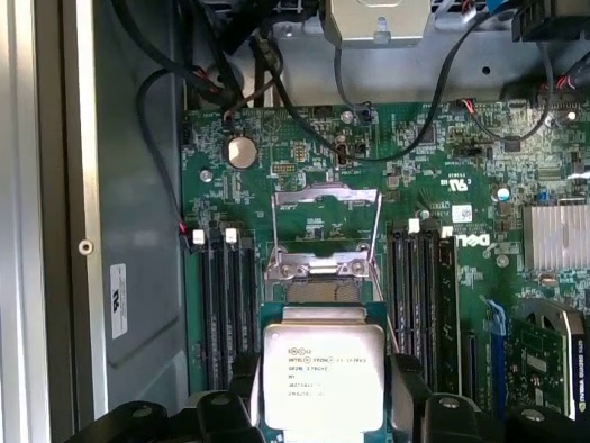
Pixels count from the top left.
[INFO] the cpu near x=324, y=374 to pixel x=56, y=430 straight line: 8.8 centimeters.
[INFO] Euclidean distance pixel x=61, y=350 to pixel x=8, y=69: 26.8 centimeters.
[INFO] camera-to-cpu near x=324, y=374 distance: 13.9 centimeters.
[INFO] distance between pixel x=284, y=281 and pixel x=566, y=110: 22.0 centimeters.
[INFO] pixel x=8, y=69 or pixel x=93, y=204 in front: Pixel x=93, y=204.
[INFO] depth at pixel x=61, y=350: 13.9 centimeters.
